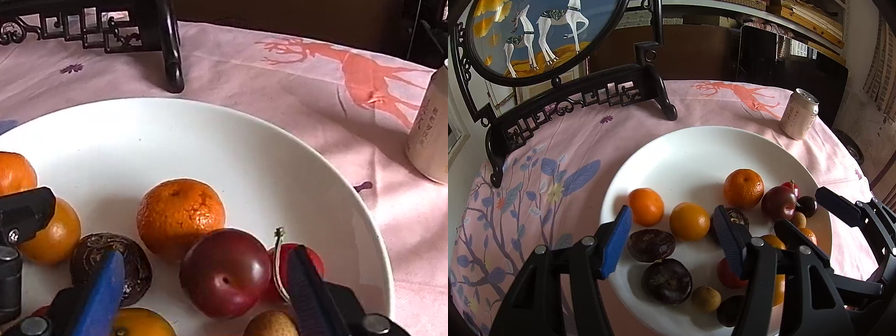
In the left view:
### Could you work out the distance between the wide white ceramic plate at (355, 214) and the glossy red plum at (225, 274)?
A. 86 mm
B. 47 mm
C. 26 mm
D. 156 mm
A

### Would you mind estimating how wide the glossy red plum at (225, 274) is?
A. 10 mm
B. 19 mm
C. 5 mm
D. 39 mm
D

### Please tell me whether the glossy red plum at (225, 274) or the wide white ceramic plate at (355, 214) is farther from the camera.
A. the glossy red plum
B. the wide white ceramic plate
B

